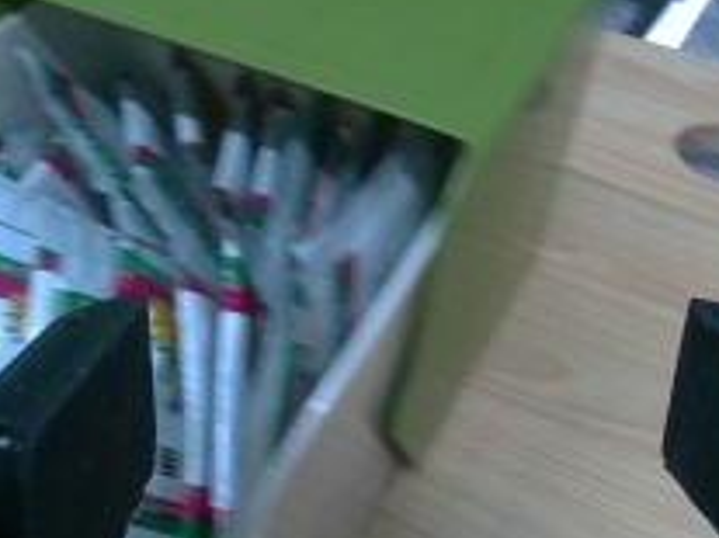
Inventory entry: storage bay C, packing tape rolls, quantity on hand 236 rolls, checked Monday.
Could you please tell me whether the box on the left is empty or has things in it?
It is filled with many slim packets.
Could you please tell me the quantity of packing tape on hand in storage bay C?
236 rolls
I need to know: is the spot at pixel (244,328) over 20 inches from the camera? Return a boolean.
false
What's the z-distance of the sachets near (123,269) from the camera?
7 inches
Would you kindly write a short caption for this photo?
Open green box of packets on a wooden table
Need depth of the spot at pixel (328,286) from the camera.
7 inches
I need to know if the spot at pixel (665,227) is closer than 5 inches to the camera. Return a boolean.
false
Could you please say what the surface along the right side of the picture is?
A light wood-grain tabletop
